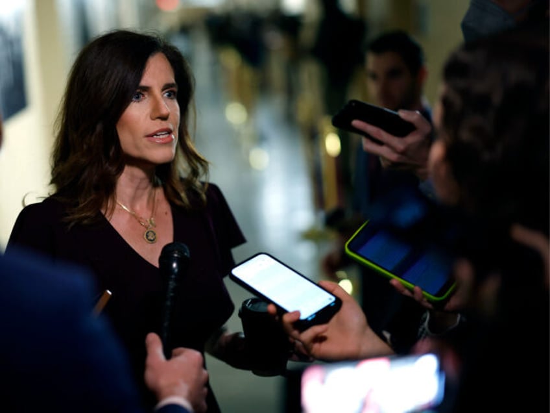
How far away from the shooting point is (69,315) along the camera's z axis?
1.40m

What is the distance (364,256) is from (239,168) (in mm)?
11138

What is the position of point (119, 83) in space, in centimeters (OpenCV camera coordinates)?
(-35, -27, 302)

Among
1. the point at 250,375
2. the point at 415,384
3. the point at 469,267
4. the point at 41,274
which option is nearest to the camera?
the point at 41,274

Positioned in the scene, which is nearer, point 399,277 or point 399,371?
point 399,371

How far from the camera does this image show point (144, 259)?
2984 millimetres

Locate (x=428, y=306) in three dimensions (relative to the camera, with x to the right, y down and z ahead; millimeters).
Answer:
(317, 207, 2793)

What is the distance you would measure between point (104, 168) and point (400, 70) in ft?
7.75

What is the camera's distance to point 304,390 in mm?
2242

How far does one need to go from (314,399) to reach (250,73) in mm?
14947

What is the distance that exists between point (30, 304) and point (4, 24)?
17.3 feet

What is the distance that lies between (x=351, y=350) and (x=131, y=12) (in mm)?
20141

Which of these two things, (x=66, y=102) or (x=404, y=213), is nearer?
(x=404, y=213)

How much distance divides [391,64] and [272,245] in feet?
13.9

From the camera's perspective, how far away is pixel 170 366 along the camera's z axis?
2.16m

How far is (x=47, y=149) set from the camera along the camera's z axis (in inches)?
311

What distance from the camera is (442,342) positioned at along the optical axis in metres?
2.36

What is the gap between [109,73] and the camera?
302 centimetres

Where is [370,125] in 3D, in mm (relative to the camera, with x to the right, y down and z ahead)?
(220, -186, 3111)

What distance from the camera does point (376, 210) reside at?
3.07 meters

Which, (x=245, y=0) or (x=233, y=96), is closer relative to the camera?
(x=233, y=96)

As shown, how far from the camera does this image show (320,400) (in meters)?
2.18

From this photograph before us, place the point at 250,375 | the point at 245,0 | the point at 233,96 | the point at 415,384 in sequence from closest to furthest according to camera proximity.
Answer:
1. the point at 415,384
2. the point at 250,375
3. the point at 233,96
4. the point at 245,0
